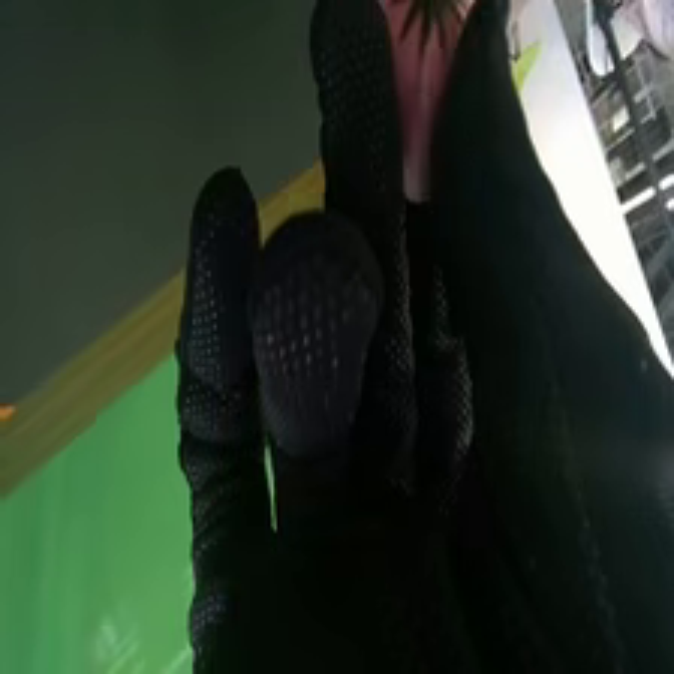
For this image, is the point at (227, 154) less than 150 mm away from the camera?
Answer: No.
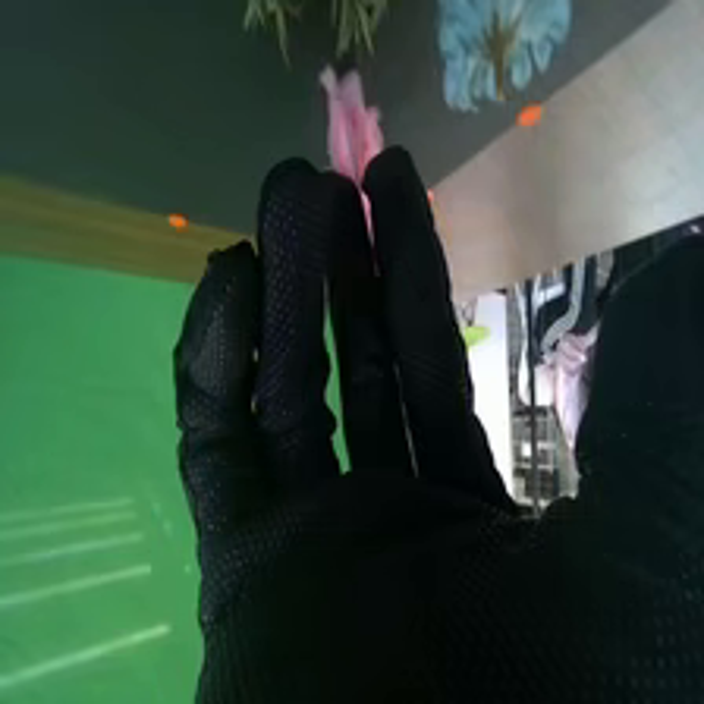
For this image, is the point at (564, 117) less than 500 mm away from the camera?
Answer: Yes.
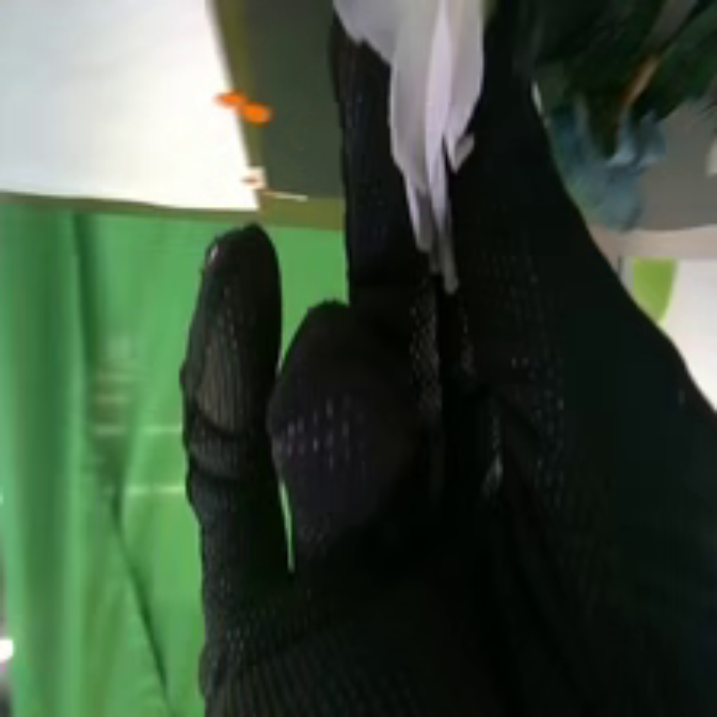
For this image, is the point at (145, 84) less than 400 mm away from the camera?
Answer: Yes.
